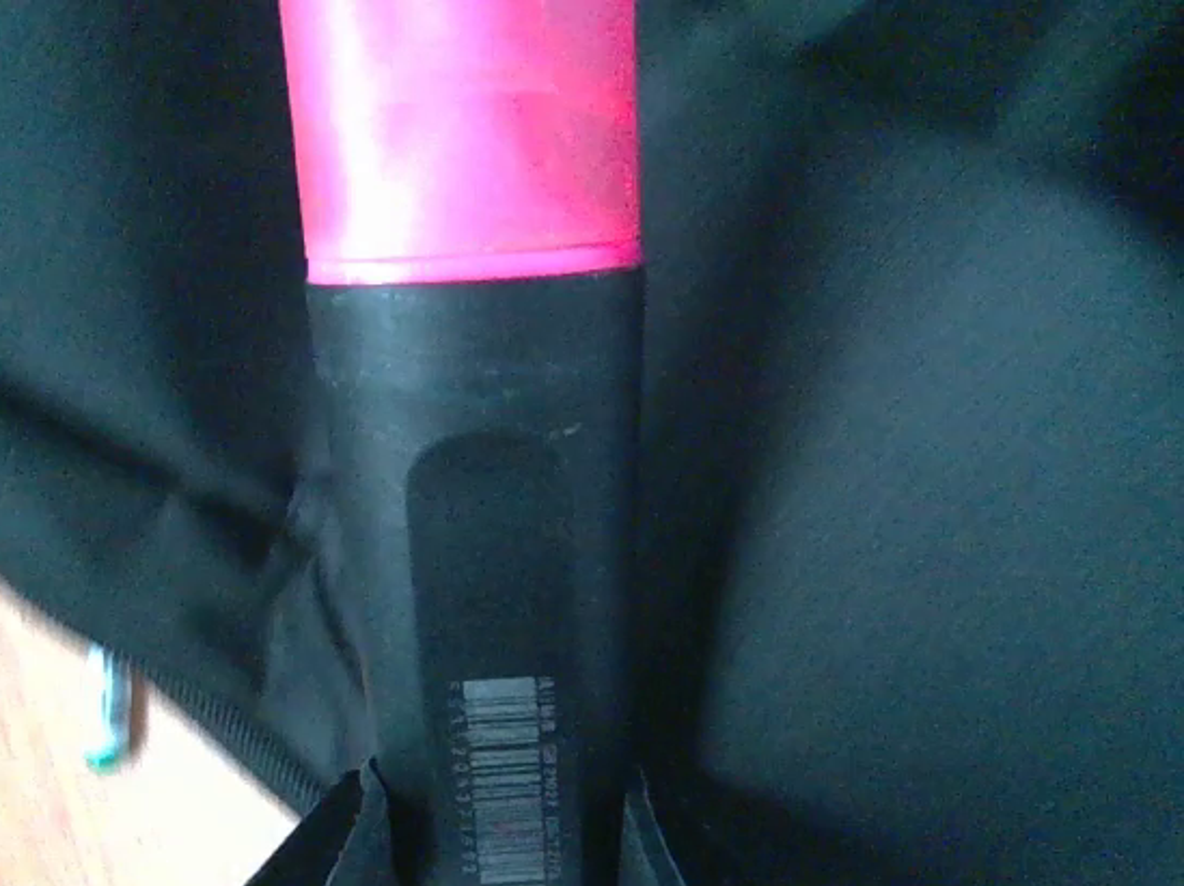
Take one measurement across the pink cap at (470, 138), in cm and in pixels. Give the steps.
Actual span ≈ 2.6 cm
Edges: (295, 143), (634, 134)
Span in pixels = sqrt((634 - 295)^2 + (143 - 134)^2) = 339 px
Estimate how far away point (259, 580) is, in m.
0.147
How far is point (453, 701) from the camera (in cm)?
7.5
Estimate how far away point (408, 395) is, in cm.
6.5
